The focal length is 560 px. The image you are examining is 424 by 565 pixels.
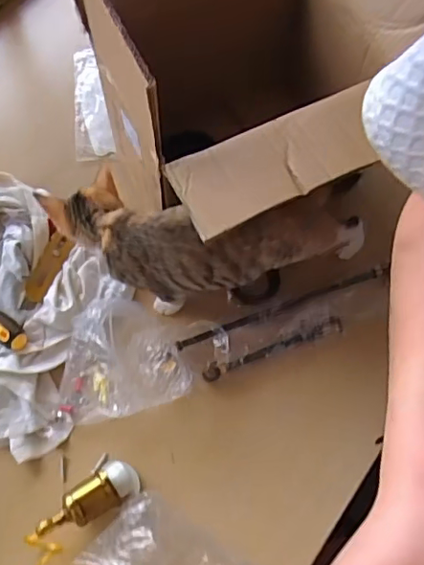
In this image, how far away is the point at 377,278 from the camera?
29.61 inches

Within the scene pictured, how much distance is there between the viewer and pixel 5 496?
0.64 m

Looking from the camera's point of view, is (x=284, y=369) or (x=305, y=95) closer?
(x=284, y=369)

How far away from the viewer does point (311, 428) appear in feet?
2.43

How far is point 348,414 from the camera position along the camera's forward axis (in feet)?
2.42

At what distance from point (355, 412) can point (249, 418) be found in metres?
0.14

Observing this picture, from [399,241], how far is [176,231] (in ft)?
0.78

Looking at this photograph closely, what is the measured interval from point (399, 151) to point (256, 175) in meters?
0.22

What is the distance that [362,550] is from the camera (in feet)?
1.00

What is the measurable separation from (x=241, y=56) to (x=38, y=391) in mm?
512

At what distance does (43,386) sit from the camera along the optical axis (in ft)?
2.23

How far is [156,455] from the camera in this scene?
0.69 m

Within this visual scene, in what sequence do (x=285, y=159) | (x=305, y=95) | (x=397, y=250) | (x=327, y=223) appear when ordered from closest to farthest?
(x=397, y=250) < (x=285, y=159) < (x=327, y=223) < (x=305, y=95)

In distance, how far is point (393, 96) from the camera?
1.182ft

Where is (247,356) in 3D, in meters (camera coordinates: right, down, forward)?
(0.044, 0.094, 0.701)

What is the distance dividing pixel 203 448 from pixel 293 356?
167mm

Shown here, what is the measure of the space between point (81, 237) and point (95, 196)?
2.08 inches

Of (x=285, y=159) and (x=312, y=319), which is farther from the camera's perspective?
(x=312, y=319)

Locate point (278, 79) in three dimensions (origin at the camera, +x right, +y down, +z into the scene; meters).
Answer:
(0.092, -0.278, 0.815)

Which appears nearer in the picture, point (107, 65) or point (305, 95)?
point (107, 65)

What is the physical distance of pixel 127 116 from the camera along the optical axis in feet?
2.15

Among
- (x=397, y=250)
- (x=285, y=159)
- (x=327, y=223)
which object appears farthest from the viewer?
(x=327, y=223)

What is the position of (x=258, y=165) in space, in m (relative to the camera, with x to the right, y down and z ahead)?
(0.047, -0.117, 0.585)
